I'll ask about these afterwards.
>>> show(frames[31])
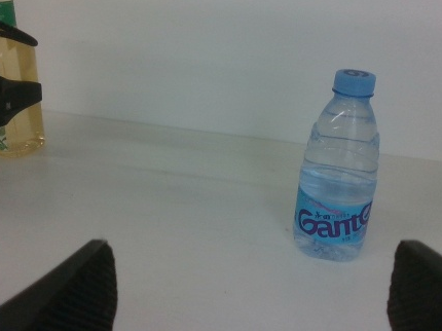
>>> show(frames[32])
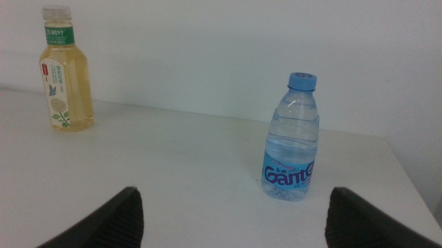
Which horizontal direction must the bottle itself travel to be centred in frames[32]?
left
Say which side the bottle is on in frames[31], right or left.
right
